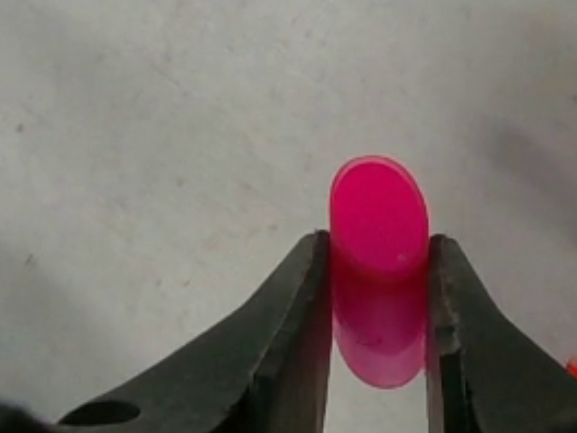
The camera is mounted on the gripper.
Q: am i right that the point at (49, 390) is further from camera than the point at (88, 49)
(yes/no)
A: Yes
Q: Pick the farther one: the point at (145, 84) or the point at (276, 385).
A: The point at (145, 84)
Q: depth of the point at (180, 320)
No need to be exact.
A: 0.26 m
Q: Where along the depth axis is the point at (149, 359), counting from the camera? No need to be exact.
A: 0.28 m
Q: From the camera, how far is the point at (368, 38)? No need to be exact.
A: 0.20 m
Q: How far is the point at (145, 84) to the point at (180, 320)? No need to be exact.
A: 0.07 m
